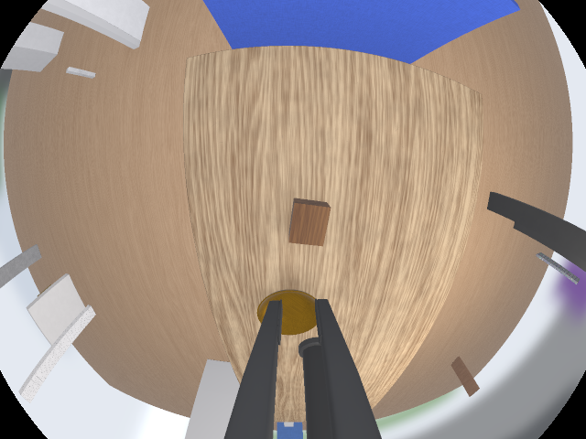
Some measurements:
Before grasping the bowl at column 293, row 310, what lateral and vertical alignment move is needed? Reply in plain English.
You point straight at the bowl after moving 3 mm left and 239 mm down.
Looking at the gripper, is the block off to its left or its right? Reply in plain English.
To line up with the block, the gripper must shift right.
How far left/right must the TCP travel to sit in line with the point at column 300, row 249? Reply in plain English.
The sideways correction needed to align the end effector with the point at column 300, row 249 is 10 mm right.
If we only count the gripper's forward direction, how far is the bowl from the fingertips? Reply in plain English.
Measured along the approach axis, the fingertips are short of the bowl by 234 mm.
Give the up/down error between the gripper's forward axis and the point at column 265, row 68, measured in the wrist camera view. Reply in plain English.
For the arm to point straight at the point at column 265, row 68, its up/down shift in the gripper's own frame is 239 mm up.
